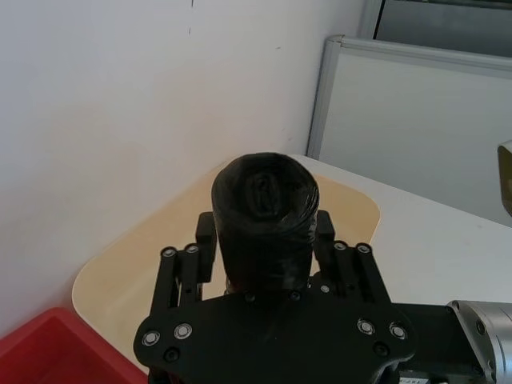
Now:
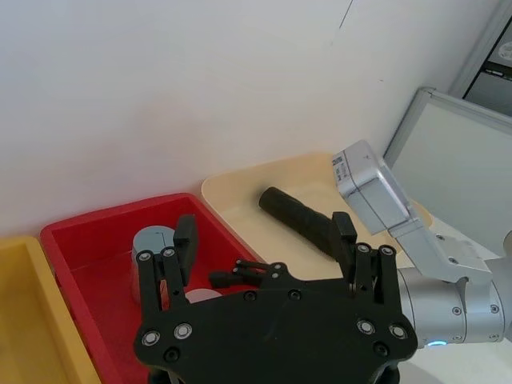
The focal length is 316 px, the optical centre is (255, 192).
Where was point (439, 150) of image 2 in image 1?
[366, 103]
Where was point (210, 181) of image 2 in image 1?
[88, 267]
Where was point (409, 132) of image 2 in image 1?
[329, 92]
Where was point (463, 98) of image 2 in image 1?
[375, 34]
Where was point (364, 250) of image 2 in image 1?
on the gripper
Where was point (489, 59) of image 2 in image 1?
out of view
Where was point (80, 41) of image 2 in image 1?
out of view
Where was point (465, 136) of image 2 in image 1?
[388, 81]
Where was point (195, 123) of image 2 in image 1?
[13, 217]
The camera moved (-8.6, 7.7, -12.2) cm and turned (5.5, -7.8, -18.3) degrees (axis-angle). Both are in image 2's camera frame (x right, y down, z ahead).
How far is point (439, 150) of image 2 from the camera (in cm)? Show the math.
Same point in image 1: (366, 103)
Lens distortion: small
With the camera's turn undone = (366, 103) rotated by (-5.5, 7.8, 18.3) degrees = (433, 178)
Disparity in y = 178 - 150 = 28 px
Pixels from centre = 178 - 192 = -14 px
Depth = (focal length · move down - pixels from centre · move ahead) / disparity = (316 · 7.7 - (-14) · (-12.2)) / 28 = (2433.2 - 170.8) / 28 = 2262.4 / 28 = 80.8 cm
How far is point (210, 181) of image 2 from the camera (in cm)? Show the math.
Same point in image 1: (88, 267)
Lens distortion: small
With the camera's turn undone = (88, 267) rotated by (-5.5, 7.8, 18.3) degrees = (118, 246)
Disparity in x = 118 - 210 = -92 px
Pixels from centre = 118 - 255 = -137 px
Depth = (focal length · move right - pixels from centre · move ahead) / disparity = (316 · (-8.6) - (-137) · (-12.2)) / (-92) = (-2717.6 - 1671.4) / (-92) = -4389 / (-92) = 47.7 cm
